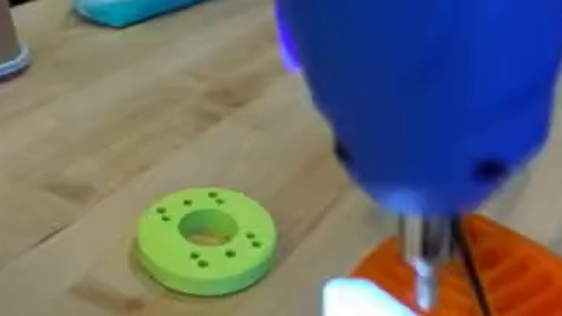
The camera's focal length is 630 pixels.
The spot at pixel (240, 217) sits 41.5 cm from the camera.
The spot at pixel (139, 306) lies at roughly 36.9 cm from the camera.
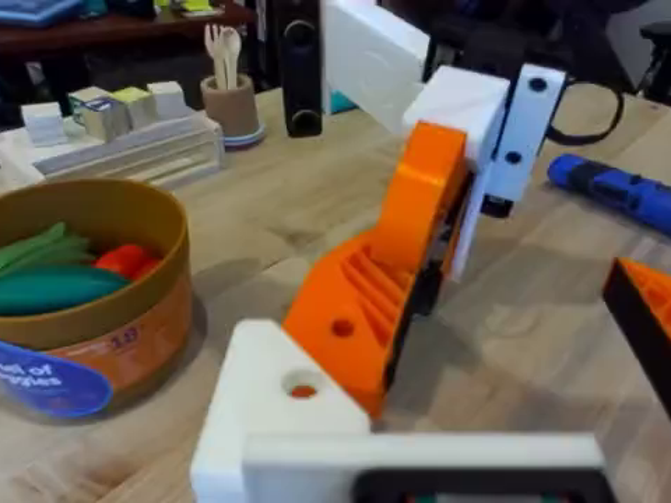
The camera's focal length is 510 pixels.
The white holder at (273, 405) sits 10.1 cm from the camera.
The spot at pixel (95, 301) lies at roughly 26.5 cm from the camera.
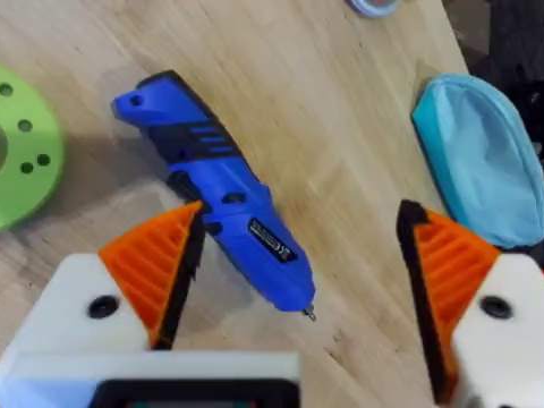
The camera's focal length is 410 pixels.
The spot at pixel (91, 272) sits 16.1 cm from the camera.
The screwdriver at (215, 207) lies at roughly 26.8 cm from the camera.
